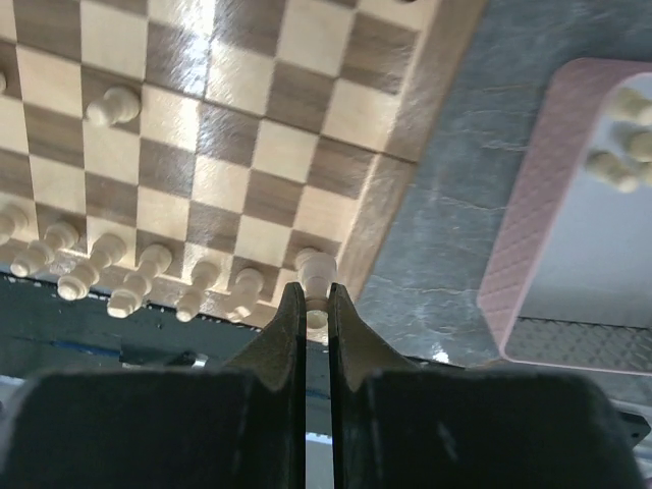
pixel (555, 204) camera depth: 20 cm
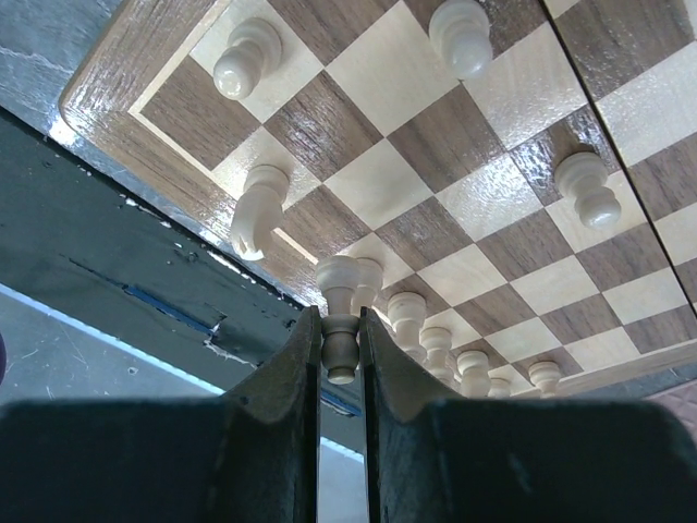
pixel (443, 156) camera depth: 15 cm
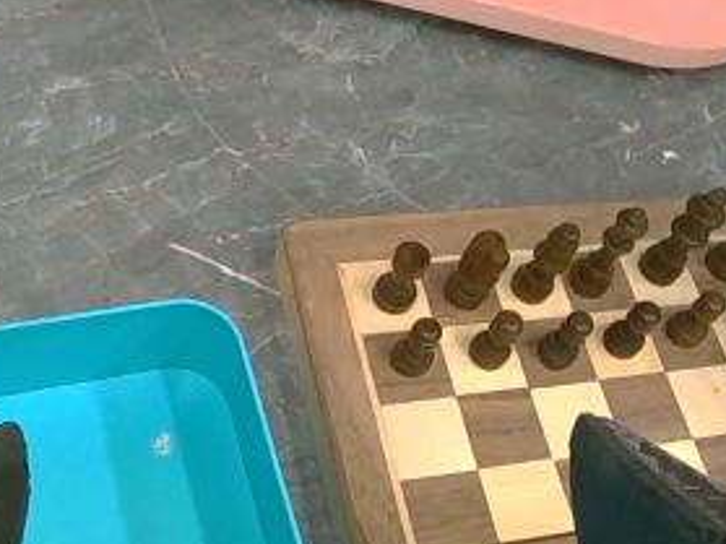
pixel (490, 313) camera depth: 41 cm
